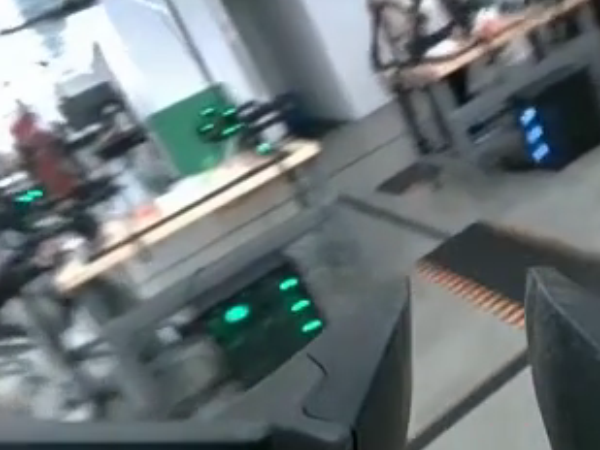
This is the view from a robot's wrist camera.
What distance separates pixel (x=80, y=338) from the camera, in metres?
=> Approximately 2.876 metres.
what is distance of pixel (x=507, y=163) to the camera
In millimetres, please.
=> Approximately 3754 millimetres.
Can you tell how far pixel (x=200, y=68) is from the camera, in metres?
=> Approximately 4.850 metres.
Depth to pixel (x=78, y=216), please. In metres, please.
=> Approximately 2.807 metres.
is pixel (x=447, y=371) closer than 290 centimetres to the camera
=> Yes.
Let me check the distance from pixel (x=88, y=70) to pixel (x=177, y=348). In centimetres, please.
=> Approximately 239.0 centimetres.
